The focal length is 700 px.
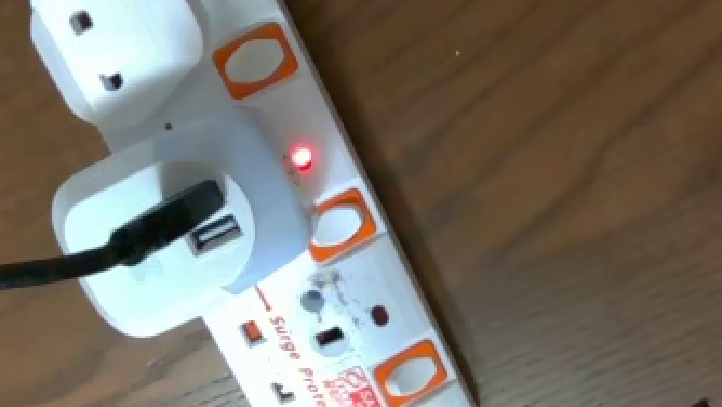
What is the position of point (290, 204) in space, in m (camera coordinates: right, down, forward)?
(-0.019, 0.000, 0.183)

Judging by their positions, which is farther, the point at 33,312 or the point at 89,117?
the point at 33,312

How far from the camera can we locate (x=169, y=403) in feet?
0.84

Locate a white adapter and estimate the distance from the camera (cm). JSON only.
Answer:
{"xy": [135, 293], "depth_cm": 18.6}

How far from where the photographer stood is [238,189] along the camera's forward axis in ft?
0.58

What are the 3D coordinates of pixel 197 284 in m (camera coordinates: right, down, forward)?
(-0.043, 0.022, 0.182)

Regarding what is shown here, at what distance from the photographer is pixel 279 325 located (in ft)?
0.72

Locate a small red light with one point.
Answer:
[301, 156]

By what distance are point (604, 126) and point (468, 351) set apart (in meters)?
0.09

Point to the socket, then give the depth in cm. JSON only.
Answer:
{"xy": [353, 336], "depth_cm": 22.0}

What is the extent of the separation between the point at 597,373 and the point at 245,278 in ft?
0.44

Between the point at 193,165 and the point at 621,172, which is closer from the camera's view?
the point at 193,165

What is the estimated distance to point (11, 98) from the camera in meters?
0.23

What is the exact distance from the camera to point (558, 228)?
23.6 cm

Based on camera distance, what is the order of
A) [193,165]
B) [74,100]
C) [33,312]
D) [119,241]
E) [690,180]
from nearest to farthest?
[119,241], [193,165], [74,100], [690,180], [33,312]

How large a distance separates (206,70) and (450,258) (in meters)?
0.10

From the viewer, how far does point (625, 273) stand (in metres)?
0.24

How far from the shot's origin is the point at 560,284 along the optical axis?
240mm

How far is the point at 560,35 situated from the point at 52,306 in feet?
0.65

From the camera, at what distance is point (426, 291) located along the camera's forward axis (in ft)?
0.80
